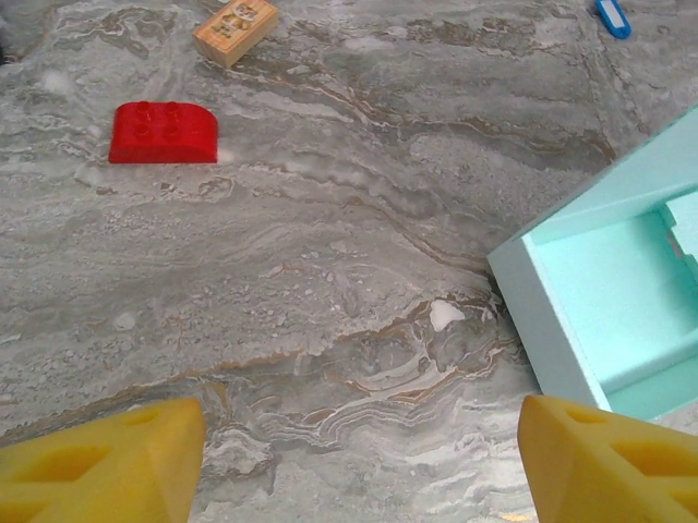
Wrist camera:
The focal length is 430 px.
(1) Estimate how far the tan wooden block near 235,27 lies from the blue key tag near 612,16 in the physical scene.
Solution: 13.4 in
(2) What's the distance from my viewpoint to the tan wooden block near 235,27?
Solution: 11.8 in
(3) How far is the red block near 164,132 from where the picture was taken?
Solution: 10.0 in
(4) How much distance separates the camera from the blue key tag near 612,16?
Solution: 15.3 in
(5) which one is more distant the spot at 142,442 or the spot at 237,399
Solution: The spot at 237,399
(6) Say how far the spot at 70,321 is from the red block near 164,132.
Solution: 4.7 in
